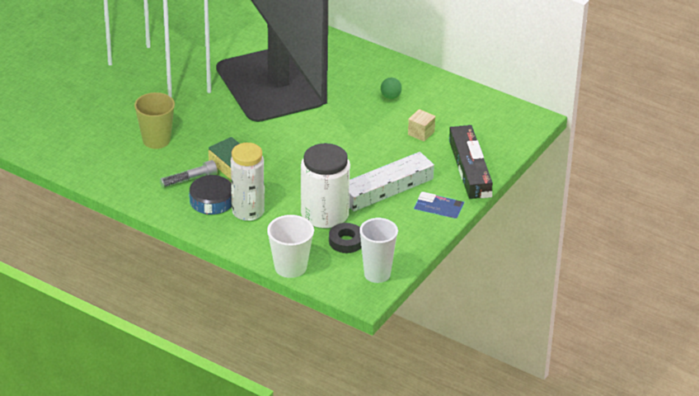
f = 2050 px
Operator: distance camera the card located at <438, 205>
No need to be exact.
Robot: 3.9 meters
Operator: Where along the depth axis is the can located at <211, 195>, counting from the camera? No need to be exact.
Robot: 3.9 meters
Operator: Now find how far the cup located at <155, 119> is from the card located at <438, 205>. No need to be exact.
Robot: 0.6 meters
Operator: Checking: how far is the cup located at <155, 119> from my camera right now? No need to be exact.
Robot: 4.0 meters
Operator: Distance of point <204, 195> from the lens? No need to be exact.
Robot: 3.9 meters
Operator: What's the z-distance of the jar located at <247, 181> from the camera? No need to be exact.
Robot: 3.8 meters
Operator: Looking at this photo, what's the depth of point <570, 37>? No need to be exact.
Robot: 4.0 meters
